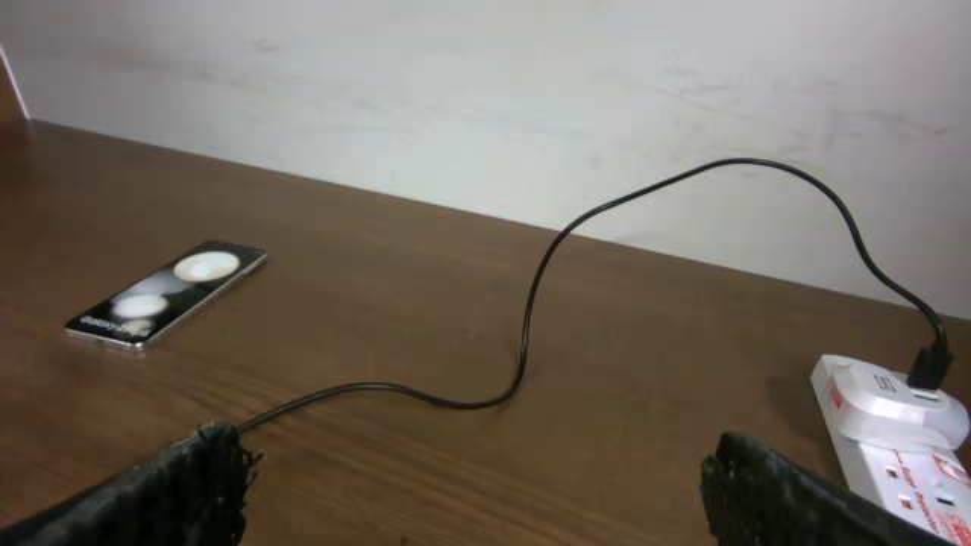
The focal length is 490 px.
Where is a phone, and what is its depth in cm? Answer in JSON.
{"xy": [132, 317], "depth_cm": 39.1}
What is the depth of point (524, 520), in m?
0.27
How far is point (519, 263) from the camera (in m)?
0.55
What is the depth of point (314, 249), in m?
0.53
